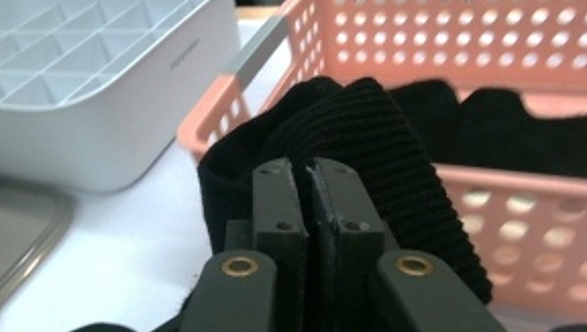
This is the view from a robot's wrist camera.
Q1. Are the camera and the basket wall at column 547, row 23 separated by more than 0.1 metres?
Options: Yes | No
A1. Yes

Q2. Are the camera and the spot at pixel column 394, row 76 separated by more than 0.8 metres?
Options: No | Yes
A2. No

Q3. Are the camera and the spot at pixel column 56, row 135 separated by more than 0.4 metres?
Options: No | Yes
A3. No

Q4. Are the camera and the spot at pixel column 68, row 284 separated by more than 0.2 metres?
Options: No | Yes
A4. Yes

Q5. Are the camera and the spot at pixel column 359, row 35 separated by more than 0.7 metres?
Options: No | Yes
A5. No

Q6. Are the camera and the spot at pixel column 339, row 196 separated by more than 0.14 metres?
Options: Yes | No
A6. No

